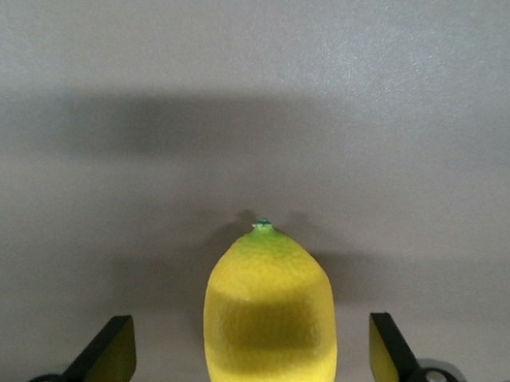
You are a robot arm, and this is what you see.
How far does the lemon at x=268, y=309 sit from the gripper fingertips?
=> ~0.4 inches.
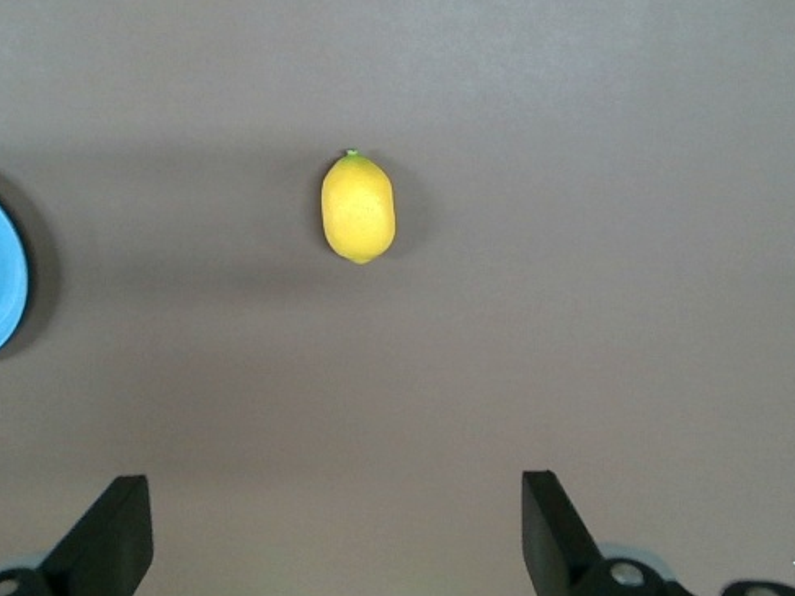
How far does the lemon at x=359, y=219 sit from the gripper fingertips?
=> ~13.6 inches.
